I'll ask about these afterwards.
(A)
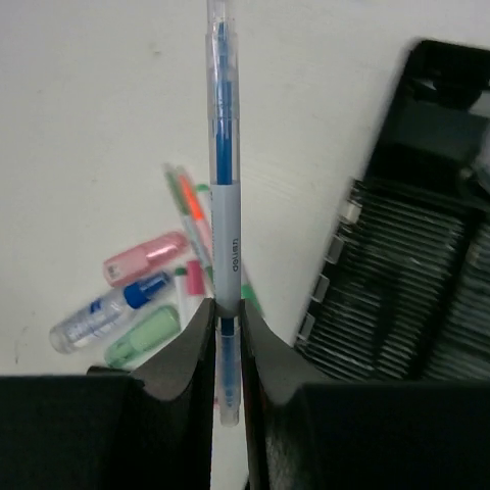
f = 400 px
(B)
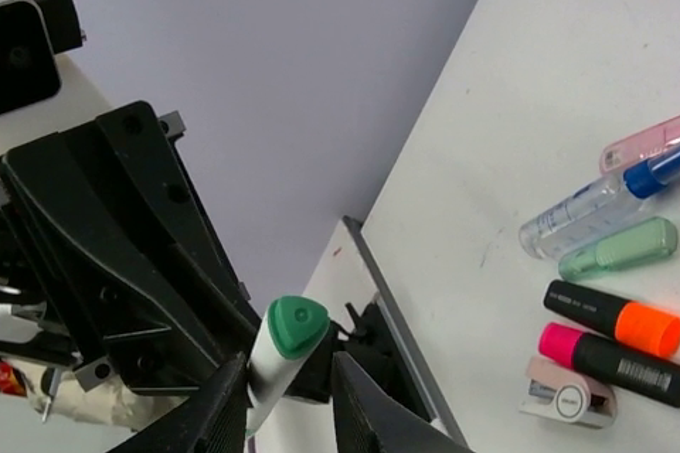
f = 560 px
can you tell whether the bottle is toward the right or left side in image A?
left

